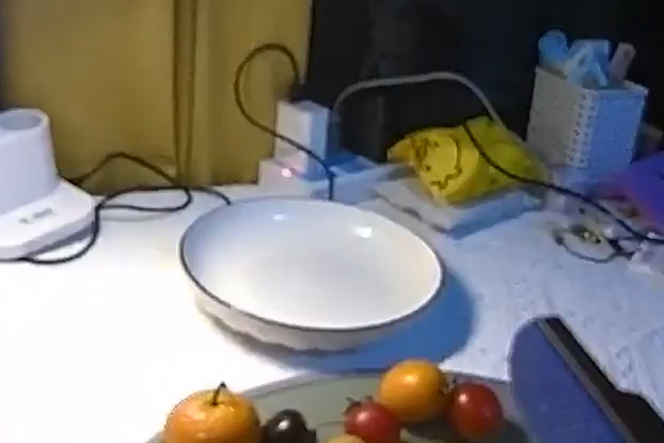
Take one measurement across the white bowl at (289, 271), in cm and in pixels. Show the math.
Real size ≈ 17.2 cm
Opposite edges: (187, 274), (443, 274)
Size in pixels = 443 - 187 = 256 px
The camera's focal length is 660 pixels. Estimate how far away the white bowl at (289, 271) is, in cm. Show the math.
Distance from the camera = focal length * real size / size in pixels = 660 * 17.2 / 256 = 44.3 cm
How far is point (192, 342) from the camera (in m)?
0.381
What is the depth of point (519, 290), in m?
0.448
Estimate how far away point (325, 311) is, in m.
0.411
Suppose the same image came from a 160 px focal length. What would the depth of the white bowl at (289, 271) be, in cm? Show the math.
Distance from the camera = focal length * real size / size in pixels = 160 * 17.2 / 256 = 10.8 cm
